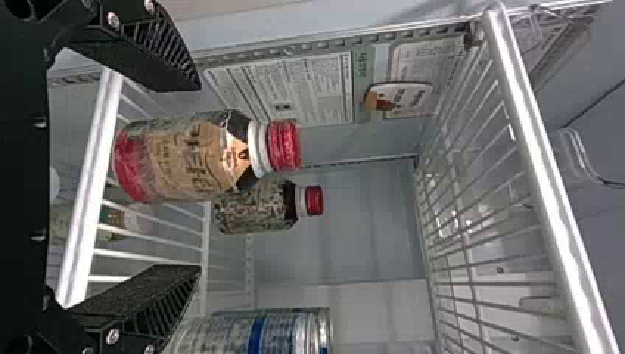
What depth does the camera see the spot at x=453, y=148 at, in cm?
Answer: 33.2 cm
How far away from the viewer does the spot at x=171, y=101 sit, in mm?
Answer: 321 mm
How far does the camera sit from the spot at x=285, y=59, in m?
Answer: 0.289 m
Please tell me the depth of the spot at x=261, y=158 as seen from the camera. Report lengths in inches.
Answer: 8.9 in
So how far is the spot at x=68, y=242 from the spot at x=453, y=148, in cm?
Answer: 33.3 cm
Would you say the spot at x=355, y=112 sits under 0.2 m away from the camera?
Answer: no
